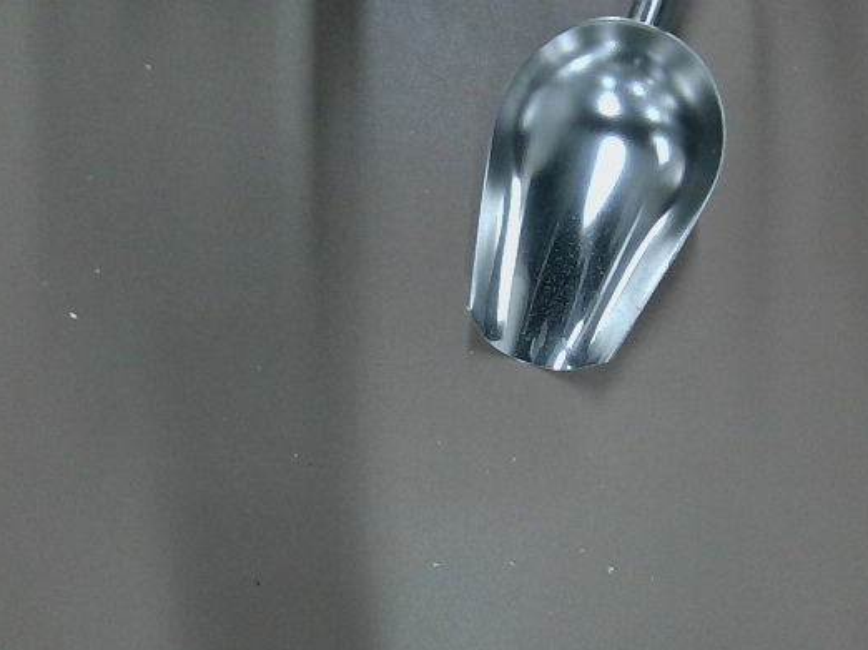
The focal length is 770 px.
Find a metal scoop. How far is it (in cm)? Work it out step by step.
Pixel: (609, 137)
Edge pixels: (490, 158), (702, 205)
Size in the image = sqrt((702 - 490)^2 + (205 - 158)^2) = 217 px
Real size: about 9.4 cm
Distance = focal length * real size / size in the image = 770 * 9.4 / 217 = 33.4 cm
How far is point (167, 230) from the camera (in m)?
0.351
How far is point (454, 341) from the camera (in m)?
0.358
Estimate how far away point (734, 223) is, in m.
0.362
